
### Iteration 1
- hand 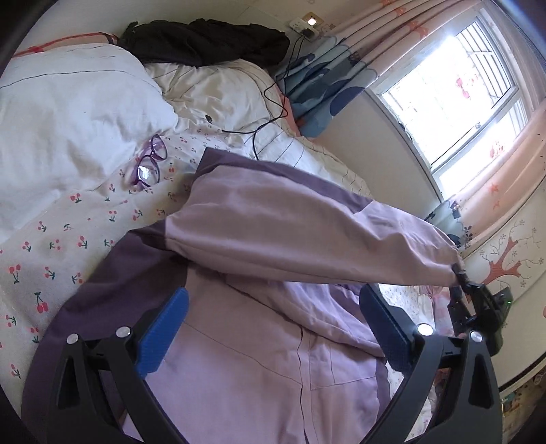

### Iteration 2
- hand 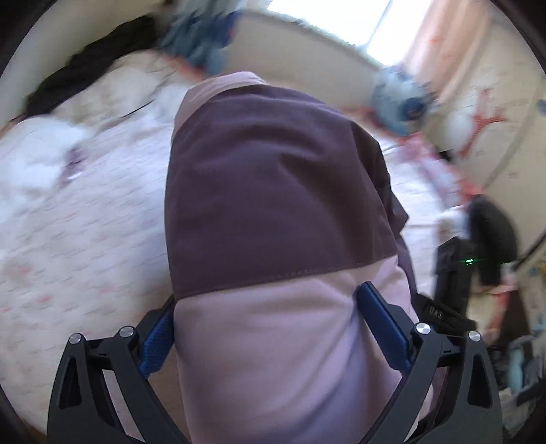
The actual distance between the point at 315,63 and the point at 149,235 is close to 114.7 centimetres.
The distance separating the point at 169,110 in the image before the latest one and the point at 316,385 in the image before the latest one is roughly 52.3 centimetres.
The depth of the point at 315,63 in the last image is 86.3 centimetres.
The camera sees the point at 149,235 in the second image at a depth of 28.2 centimetres.
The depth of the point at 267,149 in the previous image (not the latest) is 60.7 centimetres.
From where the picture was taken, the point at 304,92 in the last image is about 100.0 centimetres away.
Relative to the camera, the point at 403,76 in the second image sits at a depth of 80.4 centimetres.
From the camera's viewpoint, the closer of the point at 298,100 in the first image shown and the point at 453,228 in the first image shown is the point at 298,100 in the first image shown.
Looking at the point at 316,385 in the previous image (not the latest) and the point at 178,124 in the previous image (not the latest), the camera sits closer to the point at 316,385 in the previous image (not the latest).
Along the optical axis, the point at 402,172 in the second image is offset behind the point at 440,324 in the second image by 69.3 centimetres.
